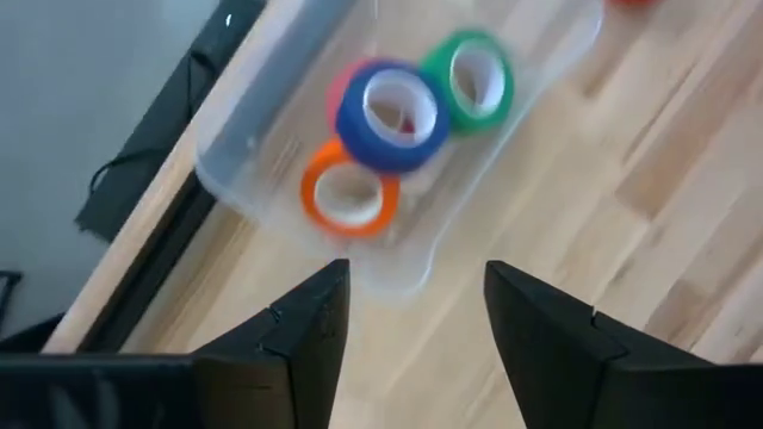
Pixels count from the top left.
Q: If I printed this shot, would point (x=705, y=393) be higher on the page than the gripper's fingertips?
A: no
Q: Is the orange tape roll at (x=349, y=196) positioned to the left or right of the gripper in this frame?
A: left
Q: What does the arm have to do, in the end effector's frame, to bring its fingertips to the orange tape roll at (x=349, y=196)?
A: left by 0.035 m, down by 0.023 m, forward by 0.165 m
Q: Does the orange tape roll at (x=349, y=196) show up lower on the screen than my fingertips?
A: no
